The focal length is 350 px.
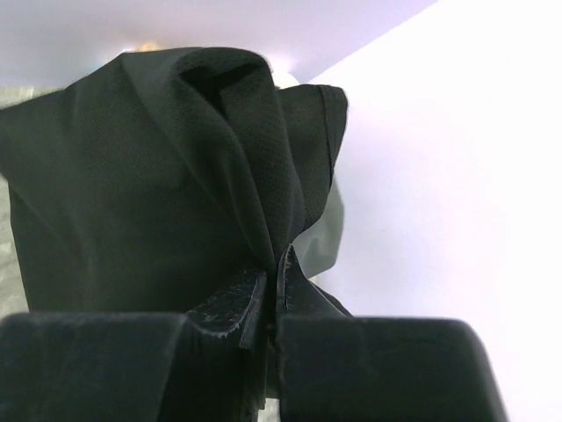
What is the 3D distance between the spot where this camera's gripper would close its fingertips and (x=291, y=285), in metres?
0.05

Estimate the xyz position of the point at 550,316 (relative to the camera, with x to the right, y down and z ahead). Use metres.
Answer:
(0.241, 0.099, 0.314)

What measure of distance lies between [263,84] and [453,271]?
1.080ft

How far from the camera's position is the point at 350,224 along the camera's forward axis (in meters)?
0.45

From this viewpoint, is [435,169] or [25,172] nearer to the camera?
[25,172]

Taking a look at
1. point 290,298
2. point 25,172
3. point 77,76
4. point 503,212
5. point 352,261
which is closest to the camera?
point 290,298

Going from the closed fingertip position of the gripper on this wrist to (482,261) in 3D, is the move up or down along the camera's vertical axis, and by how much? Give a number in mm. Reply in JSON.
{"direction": "down", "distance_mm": 34}

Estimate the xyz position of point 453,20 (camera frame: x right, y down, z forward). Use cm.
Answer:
(15.5, -17.7, 32.0)

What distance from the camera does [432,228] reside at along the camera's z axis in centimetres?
37.5

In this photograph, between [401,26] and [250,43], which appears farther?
[401,26]

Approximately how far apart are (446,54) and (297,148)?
27.0cm

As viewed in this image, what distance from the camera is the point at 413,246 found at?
396 mm

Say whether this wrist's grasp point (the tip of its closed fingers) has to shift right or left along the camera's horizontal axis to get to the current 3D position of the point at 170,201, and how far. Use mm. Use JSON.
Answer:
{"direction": "left", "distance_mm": 46}

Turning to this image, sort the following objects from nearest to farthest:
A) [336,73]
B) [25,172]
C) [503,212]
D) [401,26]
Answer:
[25,172] → [503,212] → [401,26] → [336,73]

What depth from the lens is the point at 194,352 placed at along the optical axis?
0.04 m

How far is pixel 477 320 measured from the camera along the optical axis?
0.36 meters

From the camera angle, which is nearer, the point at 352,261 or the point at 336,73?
the point at 336,73

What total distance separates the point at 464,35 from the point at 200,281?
32.5 centimetres

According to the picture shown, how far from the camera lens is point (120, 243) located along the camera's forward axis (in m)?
0.16

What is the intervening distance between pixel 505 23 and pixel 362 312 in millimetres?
357

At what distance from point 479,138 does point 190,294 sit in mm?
303

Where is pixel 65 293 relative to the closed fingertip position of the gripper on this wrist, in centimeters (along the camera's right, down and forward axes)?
(-12.7, 3.1, 5.4)

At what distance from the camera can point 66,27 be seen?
0.23 metres

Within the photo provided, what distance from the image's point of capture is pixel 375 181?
0.41 meters

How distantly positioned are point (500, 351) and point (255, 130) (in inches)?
14.51

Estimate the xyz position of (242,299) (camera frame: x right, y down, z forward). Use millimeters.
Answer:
(-11, 22, 86)

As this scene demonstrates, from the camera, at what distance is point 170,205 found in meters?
0.15
